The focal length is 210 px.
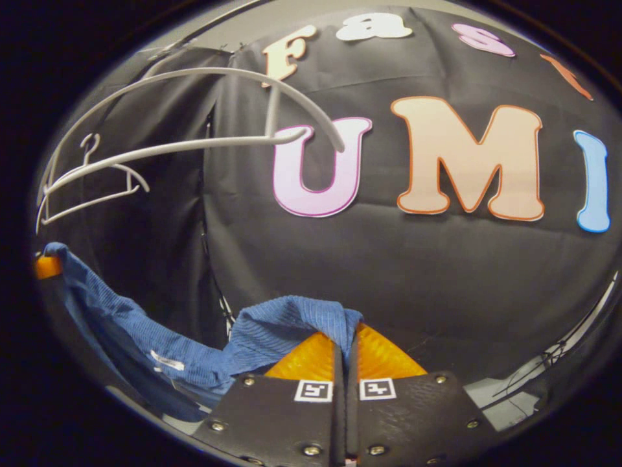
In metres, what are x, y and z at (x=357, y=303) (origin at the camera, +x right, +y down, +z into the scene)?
(0.116, 0.209, 0.502)

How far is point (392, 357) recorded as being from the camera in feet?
0.276

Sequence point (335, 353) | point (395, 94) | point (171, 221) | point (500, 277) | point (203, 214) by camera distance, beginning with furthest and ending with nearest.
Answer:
point (203, 214)
point (171, 221)
point (395, 94)
point (500, 277)
point (335, 353)

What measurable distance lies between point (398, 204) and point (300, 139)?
1.095 feet

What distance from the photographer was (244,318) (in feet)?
0.506

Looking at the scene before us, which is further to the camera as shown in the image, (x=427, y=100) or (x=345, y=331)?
(x=427, y=100)

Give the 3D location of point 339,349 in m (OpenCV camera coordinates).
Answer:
(0.014, 0.074, 0.099)

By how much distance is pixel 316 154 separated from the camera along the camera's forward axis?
503 mm

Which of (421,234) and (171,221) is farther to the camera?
(171,221)

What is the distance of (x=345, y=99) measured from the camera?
427 mm

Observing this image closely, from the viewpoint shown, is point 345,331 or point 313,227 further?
point 313,227

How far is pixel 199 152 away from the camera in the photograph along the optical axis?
68.2 centimetres

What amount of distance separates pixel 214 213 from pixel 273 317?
71.2 centimetres

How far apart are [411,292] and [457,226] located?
0.674 ft

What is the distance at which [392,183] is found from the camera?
413 millimetres

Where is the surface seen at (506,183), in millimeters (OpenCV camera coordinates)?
(382, -120, 264)

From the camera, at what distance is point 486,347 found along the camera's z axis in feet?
1.038

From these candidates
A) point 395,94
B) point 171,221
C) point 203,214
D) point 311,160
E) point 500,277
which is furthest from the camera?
point 203,214

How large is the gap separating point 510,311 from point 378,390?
1.677ft

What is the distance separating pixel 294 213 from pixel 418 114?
418mm

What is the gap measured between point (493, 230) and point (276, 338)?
43.9 centimetres

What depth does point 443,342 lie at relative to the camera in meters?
0.385

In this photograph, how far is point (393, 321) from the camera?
454mm
